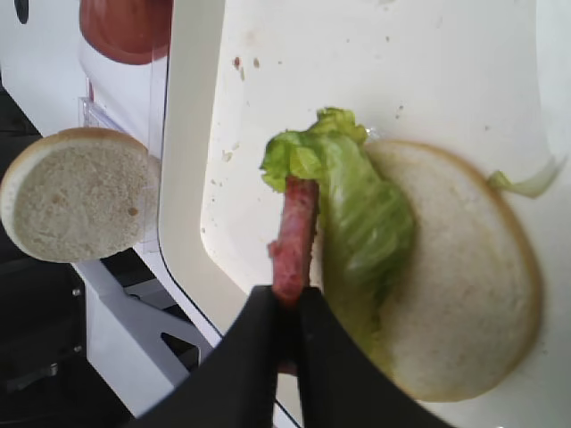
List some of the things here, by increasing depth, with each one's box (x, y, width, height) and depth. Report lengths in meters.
1. onion piece: [487, 156, 80, 43], 0.125 m
2. green lettuce leaf: [261, 108, 154, 243], 0.130 m
3. round bread bun: [366, 141, 176, 261], 0.135 m
4. white plastic tray: [160, 0, 411, 428], 0.135 m
5. red bowl: [79, 0, 94, 65], 0.213 m
6. clear plastic container: [79, 0, 94, 252], 0.216 m
7. round bread bun: [0, 128, 160, 134], 0.262 m

